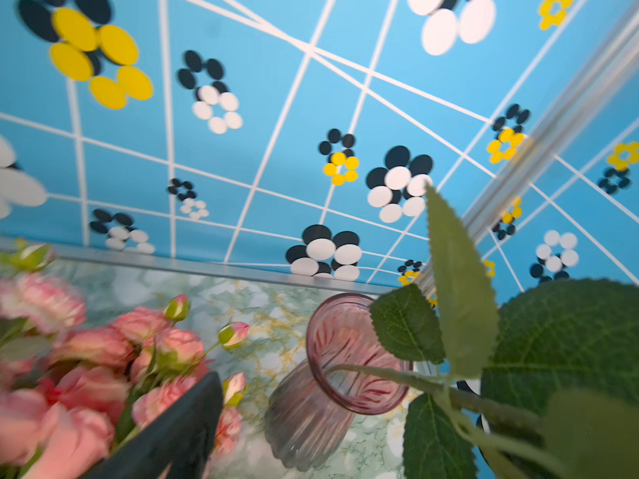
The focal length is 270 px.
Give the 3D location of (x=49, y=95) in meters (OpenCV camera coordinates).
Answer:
(-0.304, -0.153, 0.333)

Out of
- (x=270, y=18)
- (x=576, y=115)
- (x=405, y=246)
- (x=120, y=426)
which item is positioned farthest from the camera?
(x=405, y=246)

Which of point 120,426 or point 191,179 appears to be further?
point 191,179

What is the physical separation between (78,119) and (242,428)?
407mm

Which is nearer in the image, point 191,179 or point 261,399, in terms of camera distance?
point 261,399

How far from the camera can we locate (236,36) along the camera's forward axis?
11.72 inches

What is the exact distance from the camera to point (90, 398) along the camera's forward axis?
0.27m

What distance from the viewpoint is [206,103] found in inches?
13.63

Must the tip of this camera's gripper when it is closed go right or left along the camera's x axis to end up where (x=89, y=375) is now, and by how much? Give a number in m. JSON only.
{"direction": "left", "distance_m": 0.237}

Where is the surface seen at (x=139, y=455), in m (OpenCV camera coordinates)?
(-0.044, 0.050, 0.073)

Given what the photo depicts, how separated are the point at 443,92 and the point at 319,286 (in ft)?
1.25

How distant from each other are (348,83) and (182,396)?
34.4cm

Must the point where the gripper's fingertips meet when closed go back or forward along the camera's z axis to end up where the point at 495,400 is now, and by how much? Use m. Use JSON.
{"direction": "back", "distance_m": 0.029}

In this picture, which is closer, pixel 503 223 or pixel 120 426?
pixel 120 426

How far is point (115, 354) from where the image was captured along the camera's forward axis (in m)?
0.33

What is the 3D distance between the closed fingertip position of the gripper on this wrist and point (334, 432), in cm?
22.9

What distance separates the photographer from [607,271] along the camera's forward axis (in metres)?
0.29

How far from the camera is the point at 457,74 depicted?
32.5 centimetres

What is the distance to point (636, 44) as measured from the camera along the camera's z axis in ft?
0.92

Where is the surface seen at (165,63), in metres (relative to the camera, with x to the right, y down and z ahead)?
(-0.171, -0.185, 0.316)

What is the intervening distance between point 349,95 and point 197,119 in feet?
0.65

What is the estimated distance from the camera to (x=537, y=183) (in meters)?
0.39

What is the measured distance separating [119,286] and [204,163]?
21.2cm

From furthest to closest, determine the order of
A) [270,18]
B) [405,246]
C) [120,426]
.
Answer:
[405,246] → [270,18] → [120,426]

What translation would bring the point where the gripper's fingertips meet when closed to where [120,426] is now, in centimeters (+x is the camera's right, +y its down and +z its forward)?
(-18.8, 10.8, 16.8)

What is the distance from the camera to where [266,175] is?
41.9 cm

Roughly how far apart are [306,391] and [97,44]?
400 mm
